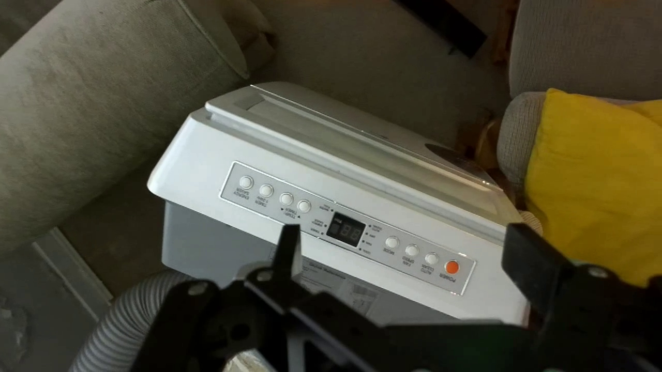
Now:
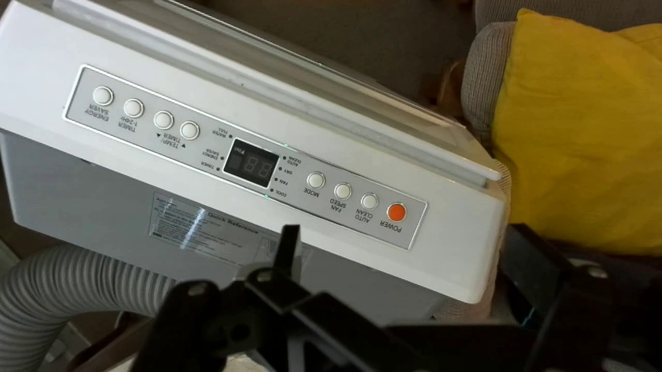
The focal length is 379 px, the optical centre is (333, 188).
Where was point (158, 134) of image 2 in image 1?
[282, 208]
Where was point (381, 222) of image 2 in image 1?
[440, 274]
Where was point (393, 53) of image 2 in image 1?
[432, 103]
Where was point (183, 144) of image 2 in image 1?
[298, 216]
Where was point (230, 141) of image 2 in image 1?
[332, 214]
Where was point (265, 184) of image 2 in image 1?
[355, 244]
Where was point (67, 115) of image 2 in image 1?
[221, 196]
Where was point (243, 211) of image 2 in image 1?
[339, 263]
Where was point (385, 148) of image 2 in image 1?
[443, 219]
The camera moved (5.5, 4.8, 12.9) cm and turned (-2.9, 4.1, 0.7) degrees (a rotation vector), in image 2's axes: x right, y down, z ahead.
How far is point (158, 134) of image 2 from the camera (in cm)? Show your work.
Same point in image 1: (282, 208)
Lens distortion: small
Corrected for the turn = (282, 208) rotated by (2.9, -4.1, -0.7) degrees = (254, 190)
Parallax in x = 254 - 158 = 96 px
Pixels from centre = 254 - 333 = -79 px
Depth = (focal length * move right - pixels from centre * move ahead) / parallax = (379 * 5.5 - (-79) * 12.9) / 96 = (2084.5 - (-1019.1)) / 96 = 3103.6 / 96 = 32.3 cm
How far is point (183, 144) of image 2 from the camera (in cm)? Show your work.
Same point in image 1: (298, 216)
Lens distortion: small
Corrected for the turn = (298, 216) rotated by (2.9, -4.1, -0.7) degrees = (271, 198)
Parallax in x = 271 - 183 = 88 px
Pixels from centre = 271 - 333 = -62 px
Depth = (focal length * move right - pixels from centre * move ahead) / parallax = (379 * 5.5 - (-62) * 12.9) / 88 = (2084.5 - (-799.8)) / 88 = 2884.3 / 88 = 32.8 cm
